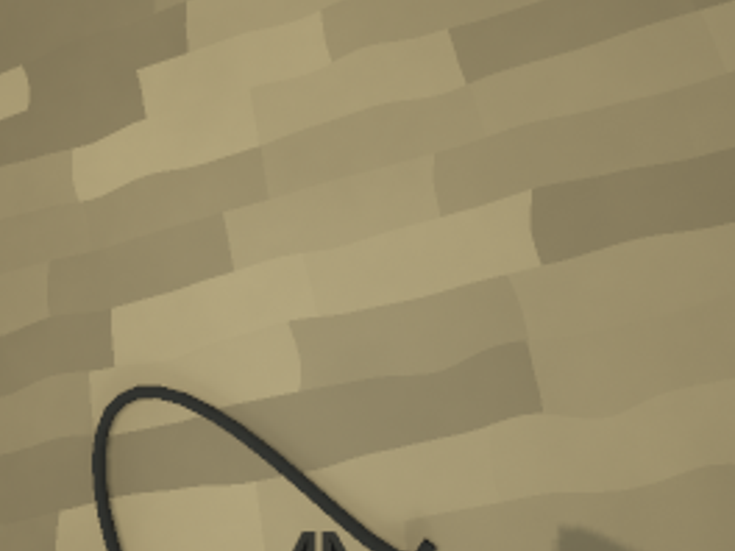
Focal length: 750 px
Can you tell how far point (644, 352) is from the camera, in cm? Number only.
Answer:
27.0
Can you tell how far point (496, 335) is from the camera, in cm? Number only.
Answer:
28.2
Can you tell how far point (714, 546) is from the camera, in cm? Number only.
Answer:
25.4
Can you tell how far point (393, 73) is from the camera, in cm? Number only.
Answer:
31.3
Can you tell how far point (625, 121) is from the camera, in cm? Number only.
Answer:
28.7
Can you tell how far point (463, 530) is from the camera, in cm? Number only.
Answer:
27.1
